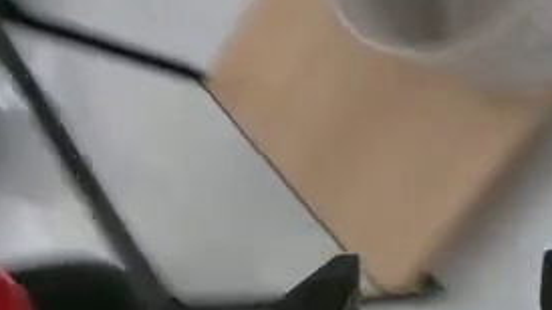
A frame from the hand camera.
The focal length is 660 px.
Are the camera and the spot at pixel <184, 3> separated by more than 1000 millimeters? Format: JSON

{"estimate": false}

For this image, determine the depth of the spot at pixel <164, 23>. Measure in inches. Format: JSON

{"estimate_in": 21.3}

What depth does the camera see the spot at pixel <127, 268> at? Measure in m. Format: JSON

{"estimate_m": 0.225}

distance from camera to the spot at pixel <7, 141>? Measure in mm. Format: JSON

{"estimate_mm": 678}

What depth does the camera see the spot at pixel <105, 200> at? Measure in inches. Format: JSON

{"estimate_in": 9.6}

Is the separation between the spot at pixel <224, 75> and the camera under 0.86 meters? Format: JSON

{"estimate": true}

